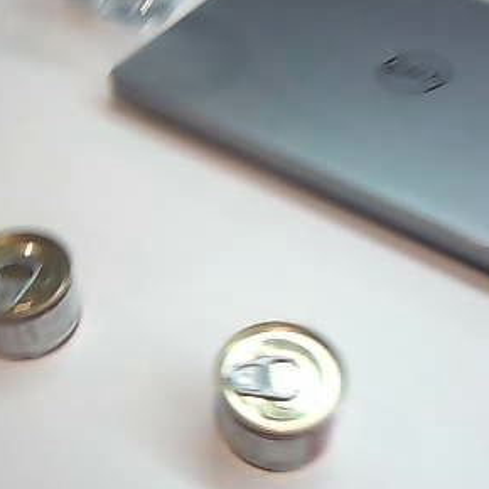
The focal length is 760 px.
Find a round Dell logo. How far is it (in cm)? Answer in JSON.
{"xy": [410, 71], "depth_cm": 48.9}
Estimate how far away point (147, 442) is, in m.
0.34
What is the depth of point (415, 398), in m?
0.36
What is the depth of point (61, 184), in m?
0.46
